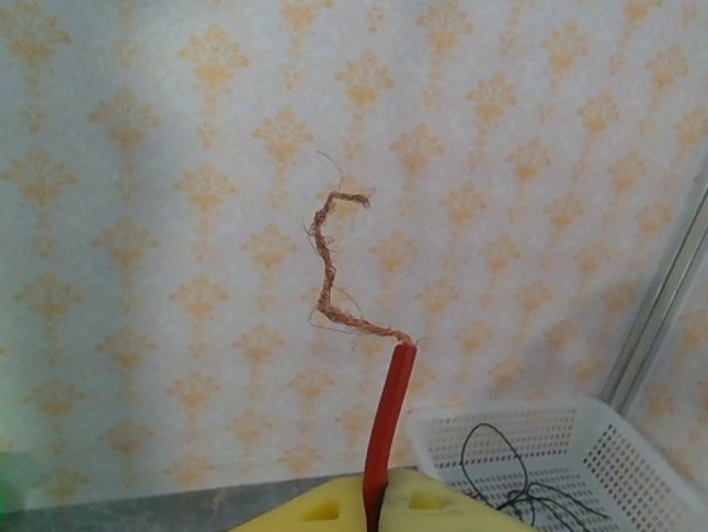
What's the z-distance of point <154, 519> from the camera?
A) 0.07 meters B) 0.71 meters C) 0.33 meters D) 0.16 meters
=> B) 0.71 meters
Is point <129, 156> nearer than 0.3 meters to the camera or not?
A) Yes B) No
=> B) No
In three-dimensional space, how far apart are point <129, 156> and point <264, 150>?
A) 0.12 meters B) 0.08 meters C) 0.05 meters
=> A) 0.12 meters
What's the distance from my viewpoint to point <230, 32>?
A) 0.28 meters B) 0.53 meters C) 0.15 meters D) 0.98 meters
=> B) 0.53 meters
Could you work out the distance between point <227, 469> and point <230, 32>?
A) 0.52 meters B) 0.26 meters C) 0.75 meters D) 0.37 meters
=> A) 0.52 meters
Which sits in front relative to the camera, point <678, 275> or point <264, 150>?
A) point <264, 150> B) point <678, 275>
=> A) point <264, 150>
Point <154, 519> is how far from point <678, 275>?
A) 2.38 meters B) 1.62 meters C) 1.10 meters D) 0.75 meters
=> D) 0.75 meters
